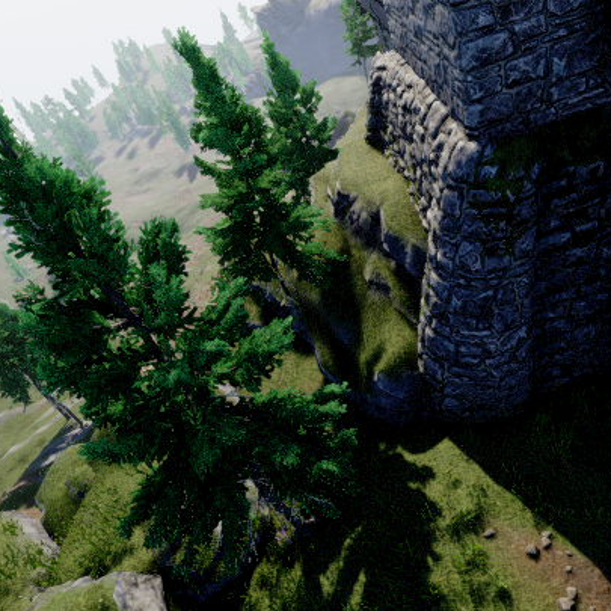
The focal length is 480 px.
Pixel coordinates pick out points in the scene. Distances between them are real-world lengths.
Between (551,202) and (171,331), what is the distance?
30.3 ft

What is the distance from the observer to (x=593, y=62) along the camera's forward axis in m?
10.1

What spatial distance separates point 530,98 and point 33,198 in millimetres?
9859

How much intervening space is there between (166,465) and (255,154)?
30.7 ft

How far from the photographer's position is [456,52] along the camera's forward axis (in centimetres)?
1023

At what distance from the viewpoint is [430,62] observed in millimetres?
12900

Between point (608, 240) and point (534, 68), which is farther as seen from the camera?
point (608, 240)

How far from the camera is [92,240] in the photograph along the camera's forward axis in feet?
24.5

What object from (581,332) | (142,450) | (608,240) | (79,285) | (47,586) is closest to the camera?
(79,285)

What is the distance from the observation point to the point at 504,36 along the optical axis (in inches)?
385

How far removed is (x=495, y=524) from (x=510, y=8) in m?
11.4

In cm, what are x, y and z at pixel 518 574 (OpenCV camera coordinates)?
(485, 609, 1044)

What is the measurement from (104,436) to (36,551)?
16.0ft

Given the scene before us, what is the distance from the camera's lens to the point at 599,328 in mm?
13481

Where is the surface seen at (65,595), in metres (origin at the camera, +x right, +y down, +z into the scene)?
(-6.57, 8.01, 13.36)

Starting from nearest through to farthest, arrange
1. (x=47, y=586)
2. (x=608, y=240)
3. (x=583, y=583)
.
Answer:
(x=583, y=583) → (x=608, y=240) → (x=47, y=586)

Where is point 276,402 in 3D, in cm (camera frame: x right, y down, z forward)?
(-54, 194, 959)

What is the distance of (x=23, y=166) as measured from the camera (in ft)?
23.1

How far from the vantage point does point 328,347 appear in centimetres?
1777

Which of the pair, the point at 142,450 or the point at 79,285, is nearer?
the point at 79,285

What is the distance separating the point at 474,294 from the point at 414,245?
310 cm

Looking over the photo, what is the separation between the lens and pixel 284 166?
116 feet

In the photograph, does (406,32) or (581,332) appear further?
(406,32)
